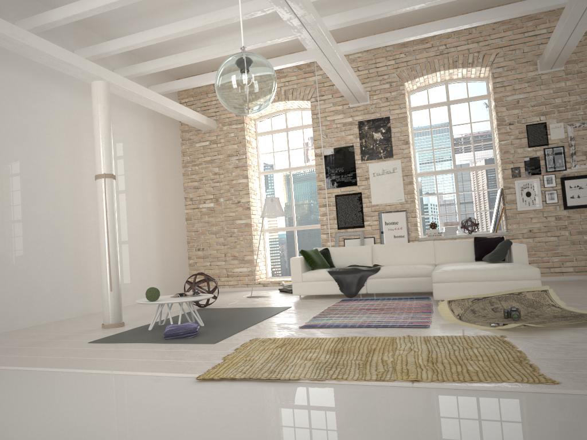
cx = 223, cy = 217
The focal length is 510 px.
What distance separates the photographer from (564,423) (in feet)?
7.49

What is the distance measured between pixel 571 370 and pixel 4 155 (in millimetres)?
6510

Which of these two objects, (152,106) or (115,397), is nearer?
(115,397)

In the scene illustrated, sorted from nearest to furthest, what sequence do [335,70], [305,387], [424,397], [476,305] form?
[424,397] → [305,387] → [476,305] → [335,70]

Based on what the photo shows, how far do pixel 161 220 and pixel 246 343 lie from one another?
6034 mm

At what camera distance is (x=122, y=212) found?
9160 millimetres

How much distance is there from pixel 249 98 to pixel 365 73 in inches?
262

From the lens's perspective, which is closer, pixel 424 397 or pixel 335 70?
pixel 424 397

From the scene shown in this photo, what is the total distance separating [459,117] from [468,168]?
3.23ft

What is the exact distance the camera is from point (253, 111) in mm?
4036

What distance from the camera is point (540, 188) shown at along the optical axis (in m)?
8.54

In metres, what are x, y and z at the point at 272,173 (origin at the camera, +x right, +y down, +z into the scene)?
(1.07, -0.95, 11.21)

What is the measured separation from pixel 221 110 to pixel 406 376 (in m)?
8.61

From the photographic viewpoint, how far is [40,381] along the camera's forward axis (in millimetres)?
3772

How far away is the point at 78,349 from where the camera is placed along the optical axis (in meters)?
4.93

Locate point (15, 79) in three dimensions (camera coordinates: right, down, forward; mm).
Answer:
(-2895, -1921, 7137)

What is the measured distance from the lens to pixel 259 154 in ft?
37.2

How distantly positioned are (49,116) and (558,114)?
323 inches

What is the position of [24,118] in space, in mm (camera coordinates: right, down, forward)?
(-2807, -1392, 7220)

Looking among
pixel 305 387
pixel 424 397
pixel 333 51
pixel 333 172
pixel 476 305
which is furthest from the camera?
pixel 333 172

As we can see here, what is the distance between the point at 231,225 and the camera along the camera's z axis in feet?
35.6

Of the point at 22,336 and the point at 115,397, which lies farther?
the point at 22,336

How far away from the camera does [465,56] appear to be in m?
9.07
